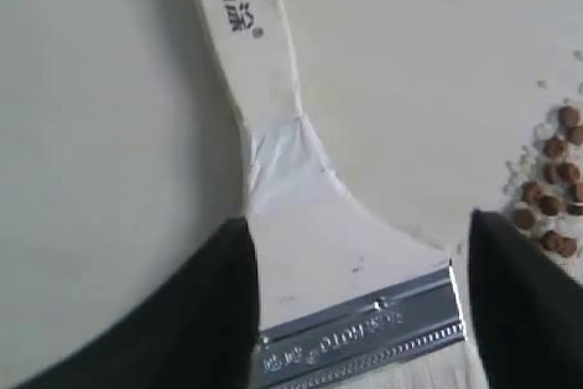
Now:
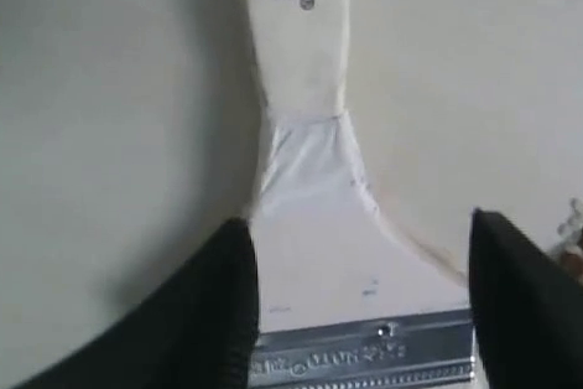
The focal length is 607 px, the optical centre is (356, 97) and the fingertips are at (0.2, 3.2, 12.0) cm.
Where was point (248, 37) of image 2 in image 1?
[217, 69]
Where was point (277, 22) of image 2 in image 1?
[238, 52]
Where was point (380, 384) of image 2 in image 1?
[387, 357]
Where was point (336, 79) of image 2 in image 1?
[292, 88]
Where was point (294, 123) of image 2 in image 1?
[266, 128]
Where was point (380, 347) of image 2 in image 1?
[380, 319]
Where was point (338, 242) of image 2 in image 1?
[323, 226]
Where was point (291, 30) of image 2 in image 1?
[250, 56]
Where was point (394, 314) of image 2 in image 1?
[384, 285]
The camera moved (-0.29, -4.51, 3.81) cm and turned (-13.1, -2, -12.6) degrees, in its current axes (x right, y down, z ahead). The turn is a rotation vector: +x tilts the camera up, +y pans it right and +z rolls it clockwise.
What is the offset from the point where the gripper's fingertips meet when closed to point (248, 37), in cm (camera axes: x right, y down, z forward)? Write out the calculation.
Match in image 1: (217, 69)
Lens distortion: small
Without the rotation = (217, 69) rotated by (13.1, 2, 12.6) degrees = (259, -101)
Parallax in y = -101 - 37 = -138 px
Pixels from centre = -101 - 97 = -198 px
Depth = (focal length · move down - pixels from centre · move ahead) / parallax = (607 · (-4.51) - (-198) · 3.81) / (-138) = (-2737.57 - (-754.38)) / (-138) = -1983.19 / (-138) = 14.4 cm
Right of the camera = (x - centre x) · depth / focal length = (248 - 356) · 14.4 / 607 = -2.6 cm
Down from the camera = (y - centre y) · depth / focal length = (37 - 97) · 14.4 / 607 = -1.4 cm
From the fingertips = (right, down, depth) - fingertips = (-2.6, -1.4, 14.4) - (0.2, 3.2, 12.0) = (-2.8, -4.6, 2.4) cm
Between the fingers? no
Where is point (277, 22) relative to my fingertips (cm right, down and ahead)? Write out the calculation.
Match in image 1: (238, 52)
Lens distortion: small
Without the rotation = (238, 52) rotated by (13.1, 2, 12.6) degrees = (283, -115)
Parallax in y = -115 - 22 = -137 px
Pixels from centre = -115 - 97 = -212 px
Depth = (focal length · move down - pixels from centre · move ahead) / parallax = (607 · (-4.51) - (-212) · 3.81) / (-137) = (-2737.57 - (-807.72)) / (-137) = -1929.85 / (-137) = 14.1 cm
Right of the camera = (x - centre x) · depth / focal length = (277 - 356) · 14.1 / 607 = -1.8 cm
Down from the camera = (y - centre y) · depth / focal length = (22 - 97) · 14.1 / 607 = -1.7 cm
From the fingertips = (right, down, depth) - fingertips = (-1.8, -1.7, 14.1) - (0.2, 3.2, 12.0) = (-2.0, -4.9, 2.1) cm
Between the fingers? no
